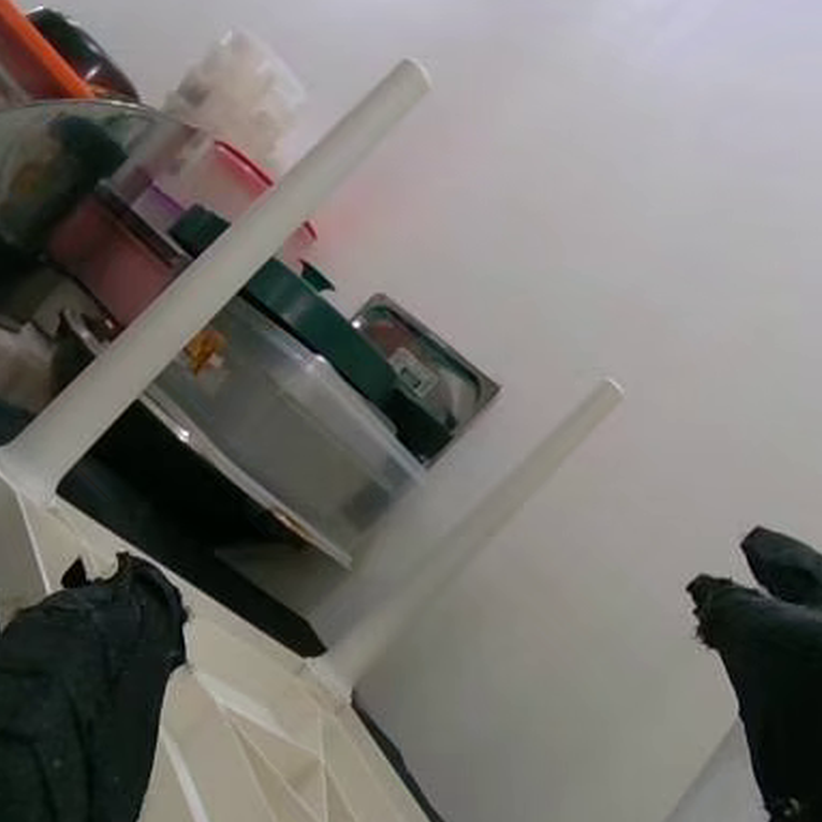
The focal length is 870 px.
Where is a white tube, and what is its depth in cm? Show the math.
Pixel: (417, 589)
Edges: (330, 680), (622, 388)
Size in the image = sqrt((622 - 330)^2 + (680 - 388)^2) = 413 px
Physical size: about 37.6 cm
Depth = focal length * physical size / size in the image = 870 * 37.6 / 413 = 79.2 cm
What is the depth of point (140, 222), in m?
1.14
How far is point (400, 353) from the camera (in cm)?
117.3
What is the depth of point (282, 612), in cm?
100.6
